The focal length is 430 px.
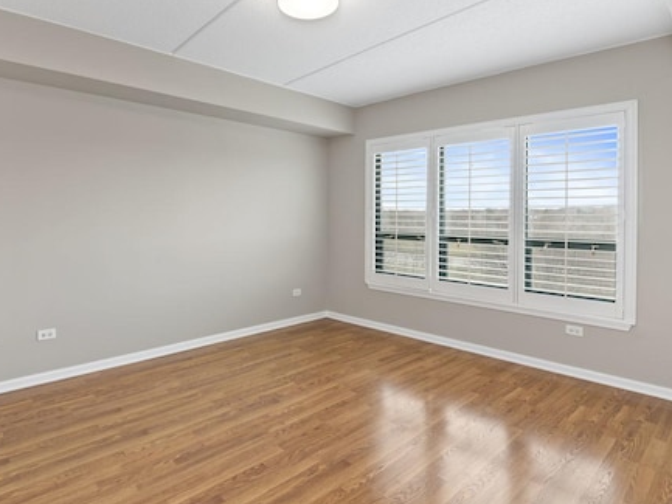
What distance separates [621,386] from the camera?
3.75m

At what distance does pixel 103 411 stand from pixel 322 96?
3.80 meters

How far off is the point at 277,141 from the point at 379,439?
11.6 feet

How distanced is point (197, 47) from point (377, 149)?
8.27ft

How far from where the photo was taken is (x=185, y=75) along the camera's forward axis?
3643mm

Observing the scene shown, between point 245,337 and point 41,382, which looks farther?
point 245,337

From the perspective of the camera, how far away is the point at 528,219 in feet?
13.4

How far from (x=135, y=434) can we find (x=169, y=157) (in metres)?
2.54

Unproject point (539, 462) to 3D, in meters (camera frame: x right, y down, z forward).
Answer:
(1.13, 1.17, 2.62)

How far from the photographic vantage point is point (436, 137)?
184 inches

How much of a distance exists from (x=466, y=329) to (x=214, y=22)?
12.1ft

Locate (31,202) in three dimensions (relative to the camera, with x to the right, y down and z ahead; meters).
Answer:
(-2.46, -0.40, 3.26)

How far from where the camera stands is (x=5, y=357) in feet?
10.6

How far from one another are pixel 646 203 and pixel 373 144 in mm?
2760

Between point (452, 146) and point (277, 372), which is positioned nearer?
point (277, 372)

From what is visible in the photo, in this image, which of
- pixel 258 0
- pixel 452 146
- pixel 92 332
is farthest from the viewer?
pixel 452 146

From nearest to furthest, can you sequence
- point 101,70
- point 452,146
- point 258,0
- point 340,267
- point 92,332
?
point 258,0, point 101,70, point 92,332, point 452,146, point 340,267

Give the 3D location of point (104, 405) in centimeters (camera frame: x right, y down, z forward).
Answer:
(-170, 112, 310)

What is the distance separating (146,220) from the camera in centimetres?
399

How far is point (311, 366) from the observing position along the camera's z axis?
4.04m

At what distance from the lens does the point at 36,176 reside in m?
3.26

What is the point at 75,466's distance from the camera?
236 cm

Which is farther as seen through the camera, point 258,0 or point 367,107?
point 367,107
